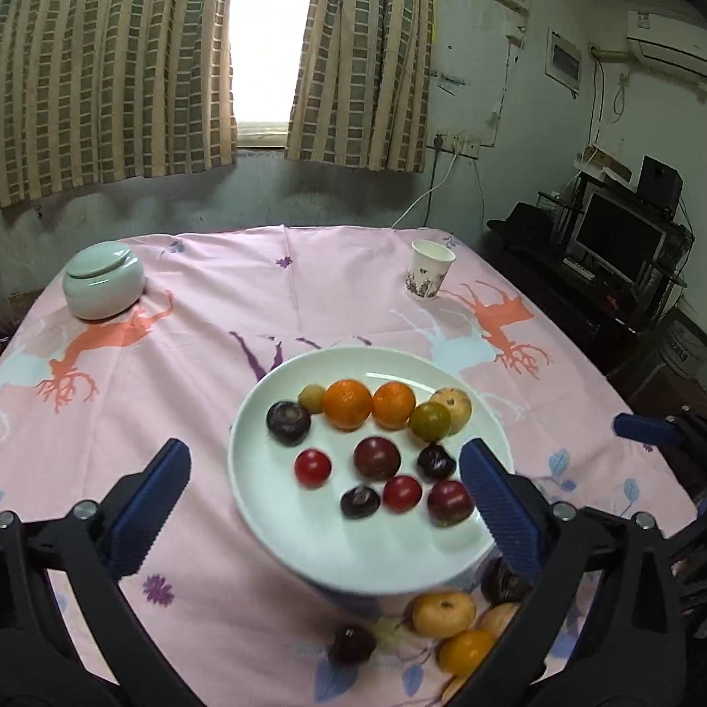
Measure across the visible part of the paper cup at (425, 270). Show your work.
Actual size ≈ 5.8 cm
Edge pixels: (409, 267), (446, 274)
Size in the image = sqrt((446 - 409)^2 + (274 - 267)^2) = 38 px
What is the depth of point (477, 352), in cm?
42.3
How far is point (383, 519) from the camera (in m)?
0.246
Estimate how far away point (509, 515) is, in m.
0.072
